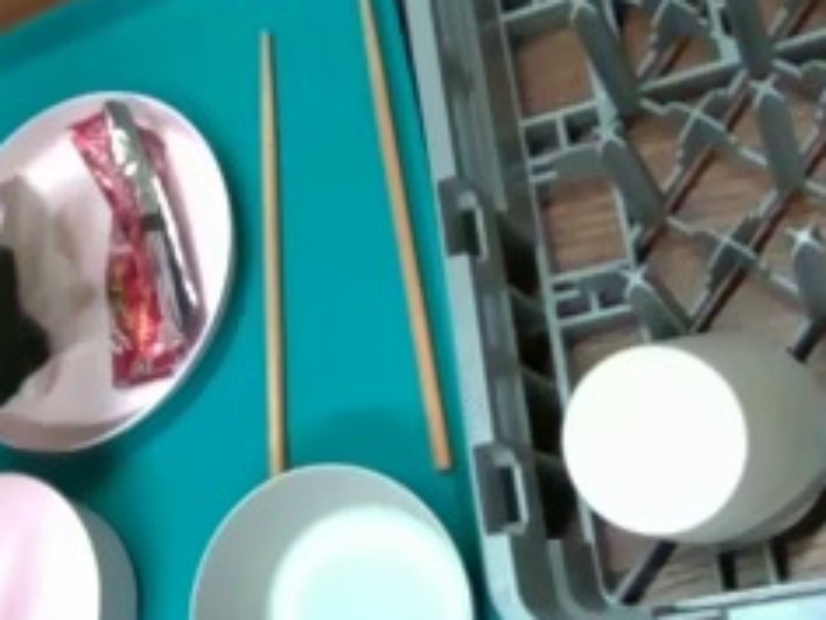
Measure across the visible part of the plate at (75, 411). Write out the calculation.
Actual size ≈ 17.8 cm
Edges: (72, 99), (118, 432)
Apparent size = sqrt((118 - 72)^2 + (432 - 99)^2) = 336 px
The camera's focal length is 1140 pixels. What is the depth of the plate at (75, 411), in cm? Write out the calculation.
Depth = focal length * actual size / apparent size = 1140 * 17.8 / 336 = 60.4 cm
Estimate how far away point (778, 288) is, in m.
0.431
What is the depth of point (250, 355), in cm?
53.5
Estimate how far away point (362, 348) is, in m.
0.509
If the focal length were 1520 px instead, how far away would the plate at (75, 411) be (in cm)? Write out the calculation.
Depth = focal length * actual size / apparent size = 1520 * 17.8 / 336 = 80.5 cm
